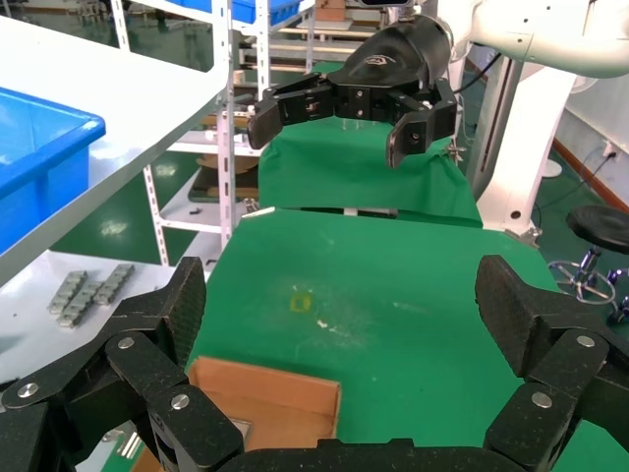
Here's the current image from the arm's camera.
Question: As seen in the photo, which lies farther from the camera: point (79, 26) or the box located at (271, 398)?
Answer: point (79, 26)

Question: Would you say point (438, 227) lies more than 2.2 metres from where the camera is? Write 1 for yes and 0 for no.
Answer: 0

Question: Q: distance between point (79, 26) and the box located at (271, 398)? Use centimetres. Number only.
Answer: 507

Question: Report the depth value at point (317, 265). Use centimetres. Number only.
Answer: 75

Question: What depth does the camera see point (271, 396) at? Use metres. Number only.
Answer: 0.51

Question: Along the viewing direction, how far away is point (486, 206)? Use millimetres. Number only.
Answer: 1881

